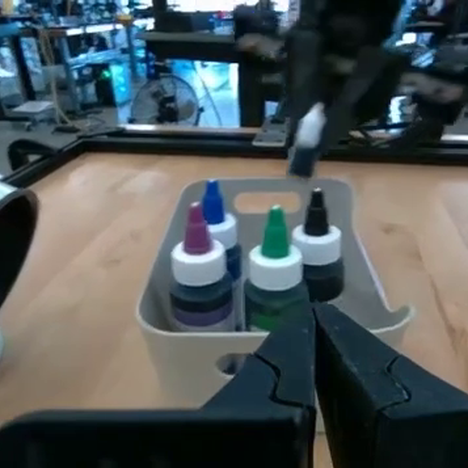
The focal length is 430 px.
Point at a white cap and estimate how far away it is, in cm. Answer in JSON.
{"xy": [199, 269], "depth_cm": 22.0}
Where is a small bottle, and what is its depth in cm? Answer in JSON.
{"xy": [315, 236], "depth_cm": 24.3}
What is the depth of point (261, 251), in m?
0.22
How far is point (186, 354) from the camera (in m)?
0.20
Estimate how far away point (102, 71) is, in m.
4.30
